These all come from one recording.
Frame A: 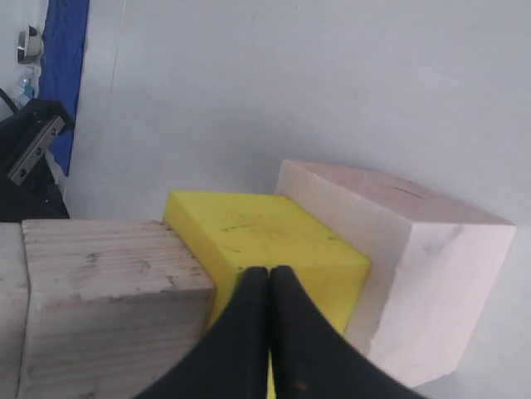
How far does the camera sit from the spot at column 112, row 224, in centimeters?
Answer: ~14.9 cm
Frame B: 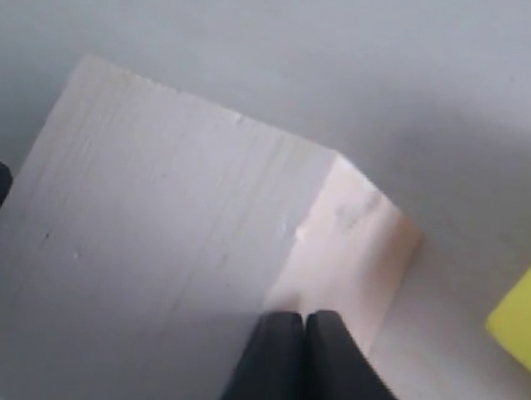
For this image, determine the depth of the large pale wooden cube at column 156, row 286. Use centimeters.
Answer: ~13.1 cm
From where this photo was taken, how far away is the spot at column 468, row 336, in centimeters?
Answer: ~17.8 cm
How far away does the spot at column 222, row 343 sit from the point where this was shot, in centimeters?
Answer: ~12.1 cm
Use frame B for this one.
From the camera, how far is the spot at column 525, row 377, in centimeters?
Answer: ~16.9 cm
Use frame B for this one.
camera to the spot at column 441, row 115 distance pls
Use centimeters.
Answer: ~19.8 cm
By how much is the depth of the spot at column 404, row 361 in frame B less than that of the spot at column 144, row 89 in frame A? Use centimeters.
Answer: 43.7 cm
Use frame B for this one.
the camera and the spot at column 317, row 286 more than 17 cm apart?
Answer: nope
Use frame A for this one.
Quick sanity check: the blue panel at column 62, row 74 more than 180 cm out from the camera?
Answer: nope
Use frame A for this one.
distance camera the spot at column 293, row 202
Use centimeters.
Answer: ~19.5 cm
